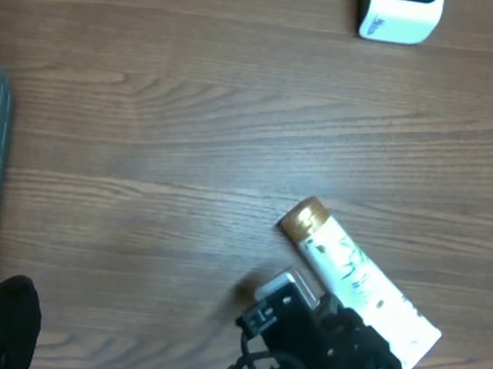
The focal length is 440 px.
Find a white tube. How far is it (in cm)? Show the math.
Location: (353, 279)
Opposite edges: (293, 209), (423, 354)
Apparent size = √((423 − 293)² + (354 − 209)²) = 195 px
Physical size ≈ 18.7 cm
Distance from the camera = focal length × physical size / apparent size = 440 × 18.7 / 195 = 42.2 cm
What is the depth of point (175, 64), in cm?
52.7
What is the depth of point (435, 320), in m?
0.501
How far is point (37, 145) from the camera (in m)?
0.485
